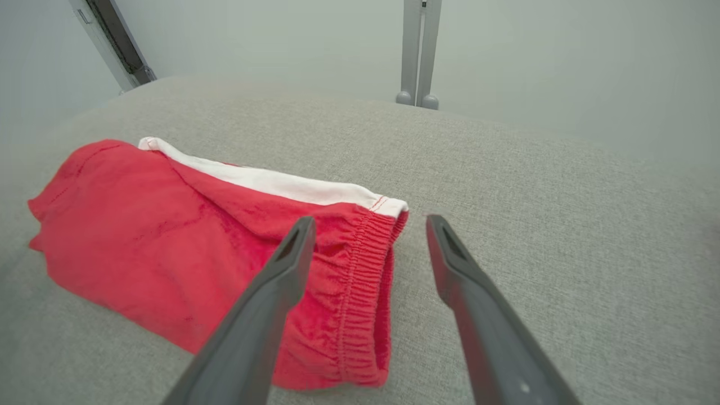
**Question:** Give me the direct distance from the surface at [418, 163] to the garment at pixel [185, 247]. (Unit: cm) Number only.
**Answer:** 21.2

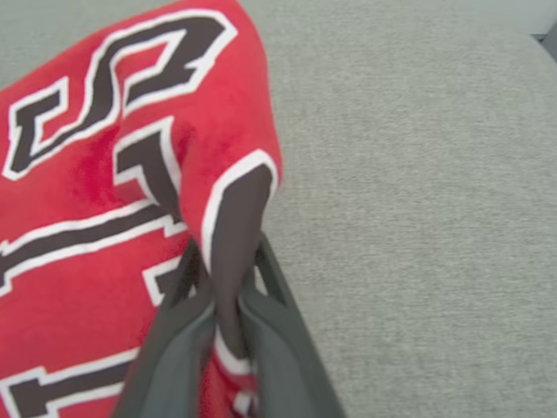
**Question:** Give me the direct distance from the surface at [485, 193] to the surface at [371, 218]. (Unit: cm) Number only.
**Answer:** 5.3

